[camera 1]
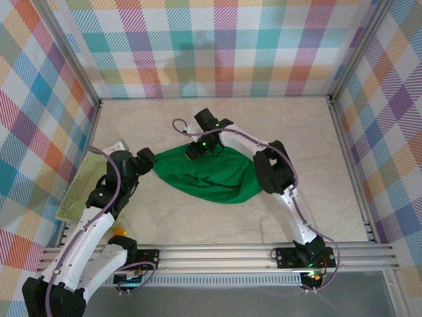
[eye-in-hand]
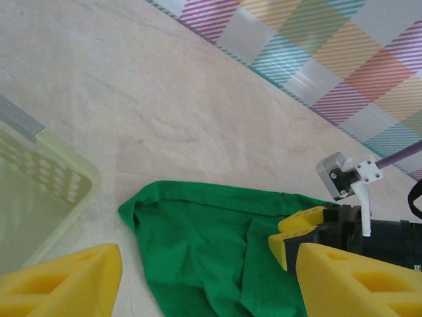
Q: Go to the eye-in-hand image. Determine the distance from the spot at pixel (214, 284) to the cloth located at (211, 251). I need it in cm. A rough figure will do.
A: 3 cm
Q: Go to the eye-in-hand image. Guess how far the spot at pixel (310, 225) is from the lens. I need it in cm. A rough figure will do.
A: 31 cm
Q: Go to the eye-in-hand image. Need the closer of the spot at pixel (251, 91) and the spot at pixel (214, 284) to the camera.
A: The spot at pixel (214, 284)
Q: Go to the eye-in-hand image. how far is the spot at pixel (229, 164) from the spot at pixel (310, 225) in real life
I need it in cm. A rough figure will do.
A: 14 cm
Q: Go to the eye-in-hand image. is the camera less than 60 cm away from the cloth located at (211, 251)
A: Yes
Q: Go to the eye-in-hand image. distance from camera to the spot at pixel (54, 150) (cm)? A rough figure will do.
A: 20 cm
